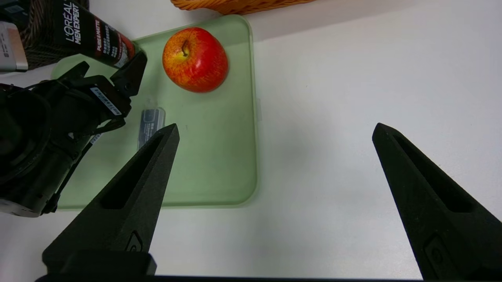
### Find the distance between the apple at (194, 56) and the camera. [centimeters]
30.0 cm.

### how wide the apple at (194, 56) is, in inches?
3.3 in.

